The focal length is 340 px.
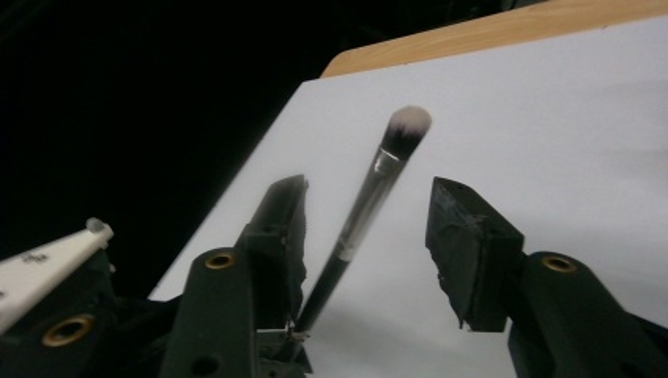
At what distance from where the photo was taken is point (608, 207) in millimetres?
209

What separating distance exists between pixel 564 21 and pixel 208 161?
3.011ft

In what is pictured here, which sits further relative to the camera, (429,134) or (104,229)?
(429,134)

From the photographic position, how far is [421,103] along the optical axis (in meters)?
0.367

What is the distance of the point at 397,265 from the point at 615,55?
23.9 cm

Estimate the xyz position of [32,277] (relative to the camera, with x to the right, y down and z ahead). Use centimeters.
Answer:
(-13.1, 3.9, 14.8)

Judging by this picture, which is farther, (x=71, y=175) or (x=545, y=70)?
(x=71, y=175)

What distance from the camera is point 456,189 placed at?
0.092 metres

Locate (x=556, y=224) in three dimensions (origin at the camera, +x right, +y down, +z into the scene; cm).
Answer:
(14.4, 2.3, 21.9)

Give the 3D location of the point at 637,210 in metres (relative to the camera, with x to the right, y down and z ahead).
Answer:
(0.178, 0.013, 0.199)

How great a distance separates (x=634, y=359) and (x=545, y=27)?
1.359 ft

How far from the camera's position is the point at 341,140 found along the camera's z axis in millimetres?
408

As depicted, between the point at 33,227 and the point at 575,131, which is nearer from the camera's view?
the point at 575,131

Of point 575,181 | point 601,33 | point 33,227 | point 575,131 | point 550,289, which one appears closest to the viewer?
point 550,289

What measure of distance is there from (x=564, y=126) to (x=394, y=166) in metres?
0.231

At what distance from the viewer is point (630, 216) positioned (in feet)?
0.653

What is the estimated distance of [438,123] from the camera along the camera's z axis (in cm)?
33.5

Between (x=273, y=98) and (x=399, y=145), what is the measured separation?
4.064ft

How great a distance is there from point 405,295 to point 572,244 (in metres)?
0.110

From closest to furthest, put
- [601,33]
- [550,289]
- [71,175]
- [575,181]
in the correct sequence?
[550,289], [575,181], [601,33], [71,175]

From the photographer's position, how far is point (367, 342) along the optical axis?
242mm

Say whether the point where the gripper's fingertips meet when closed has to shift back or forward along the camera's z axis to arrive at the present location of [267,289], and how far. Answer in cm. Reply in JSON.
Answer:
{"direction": "back", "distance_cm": 3.5}

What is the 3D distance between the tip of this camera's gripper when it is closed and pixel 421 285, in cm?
15.7

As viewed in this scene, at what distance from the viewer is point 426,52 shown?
1.505ft

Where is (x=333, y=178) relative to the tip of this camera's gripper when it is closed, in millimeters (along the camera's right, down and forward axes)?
(-9, -17, 262)

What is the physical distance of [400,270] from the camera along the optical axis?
26.1 cm

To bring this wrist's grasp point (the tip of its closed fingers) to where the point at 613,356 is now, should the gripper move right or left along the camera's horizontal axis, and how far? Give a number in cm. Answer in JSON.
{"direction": "right", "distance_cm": 3.1}
